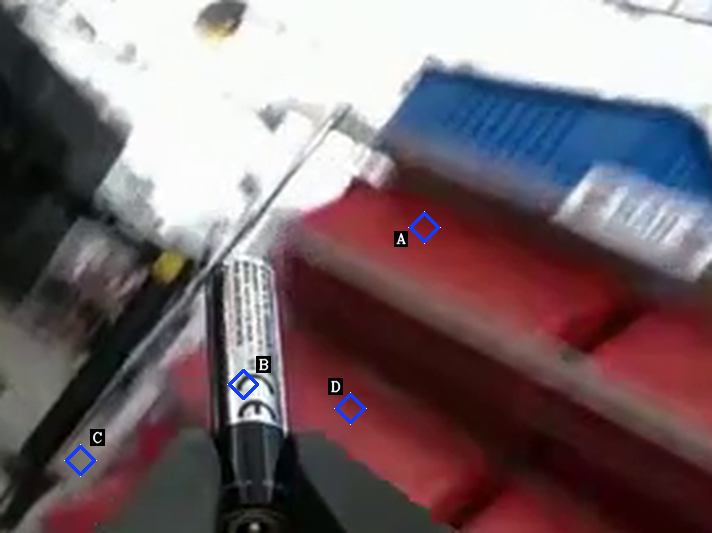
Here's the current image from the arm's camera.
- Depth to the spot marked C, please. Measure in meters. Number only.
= 1.24
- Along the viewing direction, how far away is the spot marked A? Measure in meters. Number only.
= 1.44
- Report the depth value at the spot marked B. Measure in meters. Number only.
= 0.11
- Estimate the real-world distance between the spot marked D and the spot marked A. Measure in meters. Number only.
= 0.32
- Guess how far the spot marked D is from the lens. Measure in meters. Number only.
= 1.37
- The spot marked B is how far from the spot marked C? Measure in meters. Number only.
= 1.24
